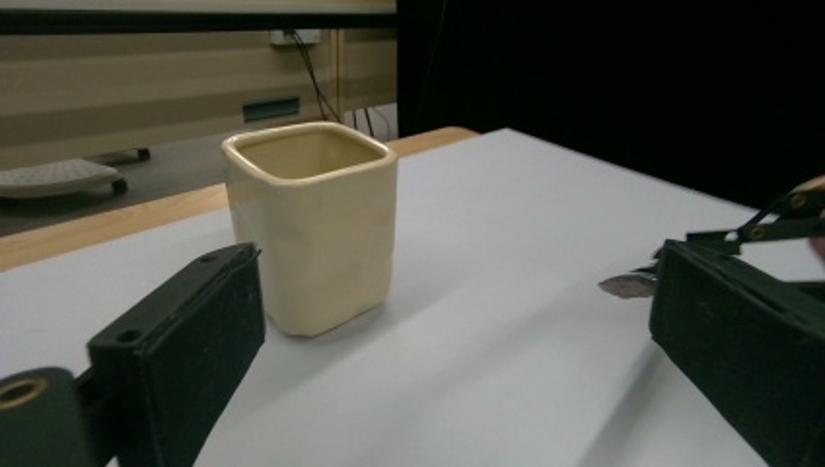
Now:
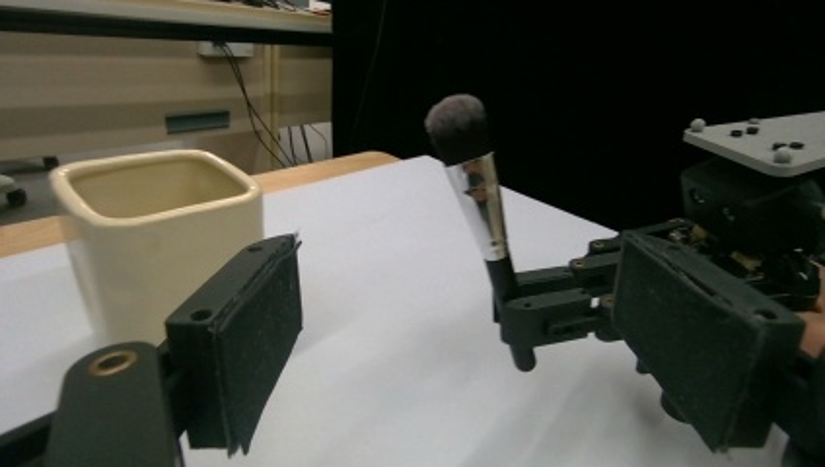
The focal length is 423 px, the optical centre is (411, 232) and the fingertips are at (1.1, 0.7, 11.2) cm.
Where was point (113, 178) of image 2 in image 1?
[264, 148]
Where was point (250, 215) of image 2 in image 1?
[389, 177]
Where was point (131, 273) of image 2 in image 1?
[298, 229]
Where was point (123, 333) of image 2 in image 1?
[286, 285]
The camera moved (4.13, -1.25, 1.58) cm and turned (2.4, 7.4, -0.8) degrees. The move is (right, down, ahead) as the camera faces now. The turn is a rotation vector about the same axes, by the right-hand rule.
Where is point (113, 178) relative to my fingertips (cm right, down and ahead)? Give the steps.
In image 1: (264, 148)
Lens distortion: small
With the camera's turn undone = (264, 148) rotated by (-2.4, -7.4, 0.8) degrees = (202, 160)
Shift in x = 202 − 113 = 89 px
Pixels from centre = 202 − 411 = -209 px
Depth = (focal length × move right − pixels from centre × move ahead) ÷ shift = (423 × 4.13 − (-209) × 1.58) ÷ 89 = (1746.99 − (-330.22)) ÷ 89 = 2077.21 ÷ 89 = 23.3 cm
Right of the camera ≈ -16.5 cm
Down from the camera ≈ -3.1 cm
Offset = (right, down, depth) − fingertips = (-16.5, -3.1, 23.3) − (1.1, 0.7, 11.2) = (-17.6, -3.8, 12.1) cm
Between the fingers? no
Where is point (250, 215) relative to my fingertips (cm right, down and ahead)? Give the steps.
In image 1: (389, 177)
Lens distortion: small
With the camera's turn undone = (389, 177) rotated by (-2.4, -7.4, 0.8) degrees = (334, 194)
Shift in x = 334 − 250 = 84 px
Pixels from centre = 334 − 411 = -77 px
Depth = (focal length × move right − pixels from centre × move ahead) ÷ shift = (423 × 4.13 − (-77) × 1.58) ÷ 84 = (1746.99 − (-121.66)) ÷ 84 = 1868.65 ÷ 84 = 22.2 cm
Right of the camera = (x − centre x) × depth ÷ focal length = (250 − 411) × 22.2 ÷ 423 = -8.4 cm
Down from the camera = (y − centre y) × depth ÷ focal length = (215 − 232) × 22.2 ÷ 423 = -0.9 cm
Offset = (right, down, depth) − fingertips = (-8.4, -0.9, 22.2) − (1.1, 0.7, 11.2) = (-9.5, -1.6, 11.0) cm
Between the fingers? no
